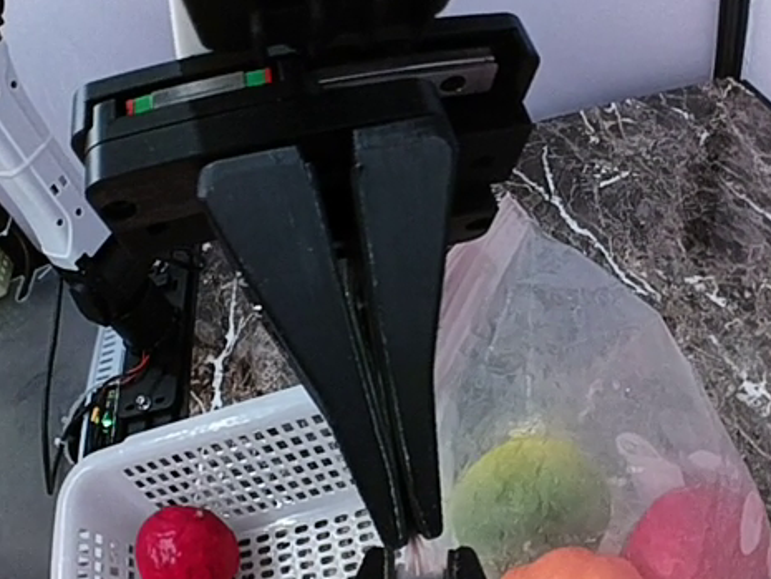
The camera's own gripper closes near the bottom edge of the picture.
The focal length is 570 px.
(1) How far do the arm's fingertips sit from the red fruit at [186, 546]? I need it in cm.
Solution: I estimate 29.2 cm.
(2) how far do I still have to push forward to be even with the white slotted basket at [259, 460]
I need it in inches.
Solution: 8.2 in more.
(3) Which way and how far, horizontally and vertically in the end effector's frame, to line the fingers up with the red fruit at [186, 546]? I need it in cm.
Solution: Aligning the claw with the red fruit at [186, 546] in the gripper's frame takes 14.9 cm to the left and 20.1 cm down.
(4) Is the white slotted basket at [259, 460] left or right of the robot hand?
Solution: Left!
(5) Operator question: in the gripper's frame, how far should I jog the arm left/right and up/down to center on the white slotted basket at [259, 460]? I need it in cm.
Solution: The gripper should go 10.7 cm to the left and 17.2 cm down.
